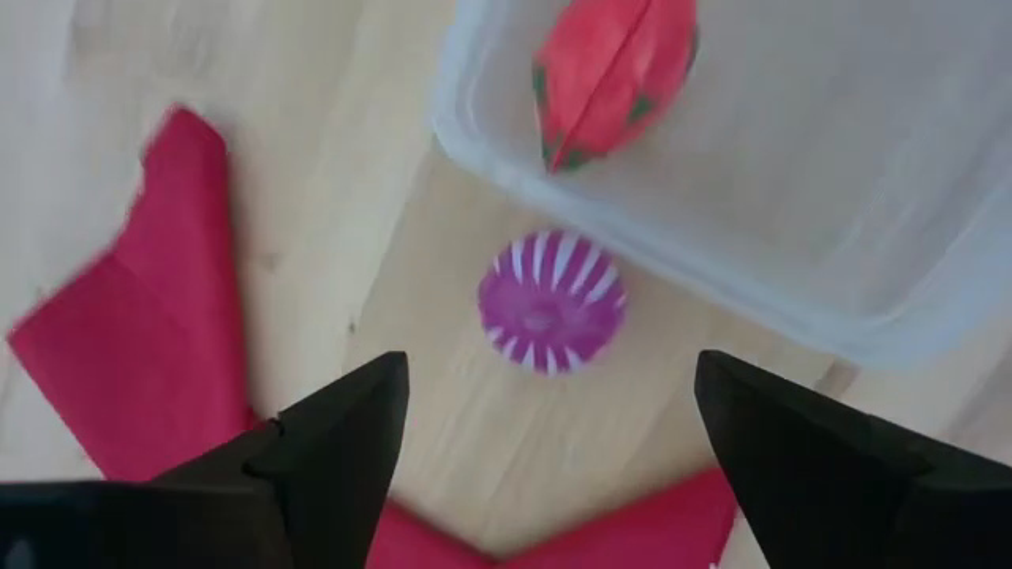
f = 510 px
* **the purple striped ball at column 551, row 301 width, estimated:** 52 millimetres
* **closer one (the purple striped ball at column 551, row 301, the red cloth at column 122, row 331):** the purple striped ball
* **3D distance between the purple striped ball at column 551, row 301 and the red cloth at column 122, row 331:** 225 millimetres
